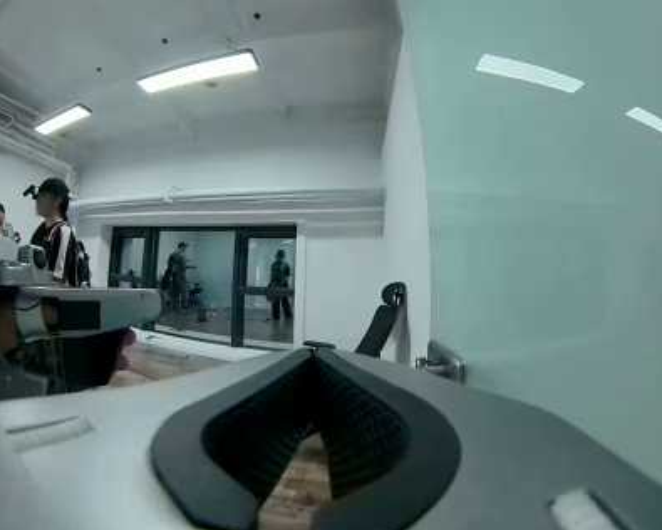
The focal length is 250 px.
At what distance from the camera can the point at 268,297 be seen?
3.19m

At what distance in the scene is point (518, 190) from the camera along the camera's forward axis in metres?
0.25

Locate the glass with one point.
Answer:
(589, 197)

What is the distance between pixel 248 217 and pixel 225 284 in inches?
38.61

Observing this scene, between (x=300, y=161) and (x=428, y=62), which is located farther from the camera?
(x=300, y=161)

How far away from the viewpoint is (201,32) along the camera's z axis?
165.6 cm

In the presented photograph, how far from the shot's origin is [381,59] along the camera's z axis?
214.0 cm

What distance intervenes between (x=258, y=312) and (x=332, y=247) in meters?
1.29

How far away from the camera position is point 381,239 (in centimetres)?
289.9

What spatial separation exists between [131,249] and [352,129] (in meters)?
3.85

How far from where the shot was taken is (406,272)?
1.57 meters

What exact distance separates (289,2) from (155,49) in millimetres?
1525

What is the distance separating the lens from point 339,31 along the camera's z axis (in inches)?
70.76

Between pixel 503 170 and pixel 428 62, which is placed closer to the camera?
pixel 503 170

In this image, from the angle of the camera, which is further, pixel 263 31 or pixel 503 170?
pixel 263 31

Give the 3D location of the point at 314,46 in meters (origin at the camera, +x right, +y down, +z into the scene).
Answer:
(-0.154, -2.191, 1.970)

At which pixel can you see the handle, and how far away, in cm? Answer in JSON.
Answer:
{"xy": [439, 361], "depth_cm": 50.2}

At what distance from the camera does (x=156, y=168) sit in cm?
296.0

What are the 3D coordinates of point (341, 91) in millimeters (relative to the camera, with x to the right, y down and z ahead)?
(141, -2126, 2657)
